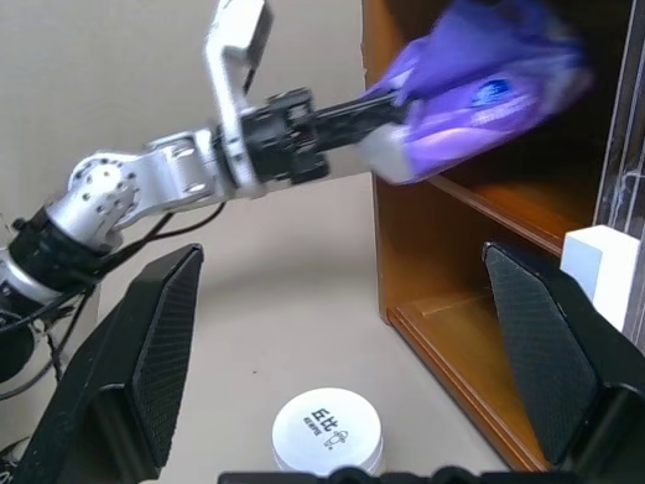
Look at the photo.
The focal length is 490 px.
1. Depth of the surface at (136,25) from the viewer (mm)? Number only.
747
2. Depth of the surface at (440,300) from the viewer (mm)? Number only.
395
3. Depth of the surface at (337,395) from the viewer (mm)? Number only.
243
